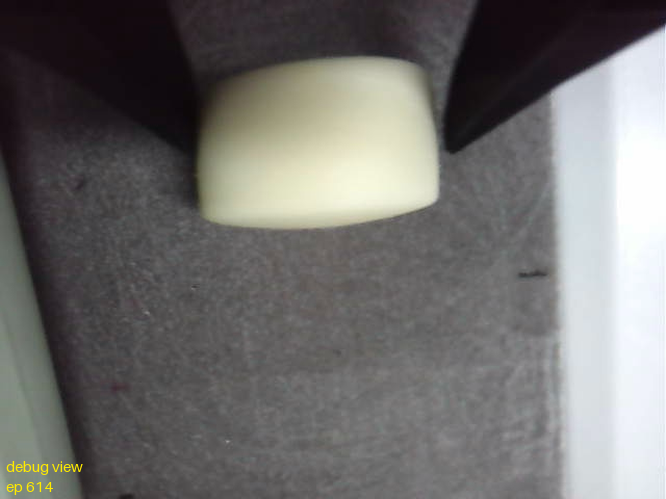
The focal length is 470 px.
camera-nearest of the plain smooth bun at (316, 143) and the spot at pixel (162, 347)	the plain smooth bun at (316, 143)
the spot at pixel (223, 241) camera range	14.6 cm
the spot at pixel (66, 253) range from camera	14.7 cm
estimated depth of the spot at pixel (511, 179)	14.1 cm
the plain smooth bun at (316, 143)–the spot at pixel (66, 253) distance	9.5 cm
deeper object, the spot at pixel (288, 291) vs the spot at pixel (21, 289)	the spot at pixel (288, 291)
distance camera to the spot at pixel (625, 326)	15.0 cm
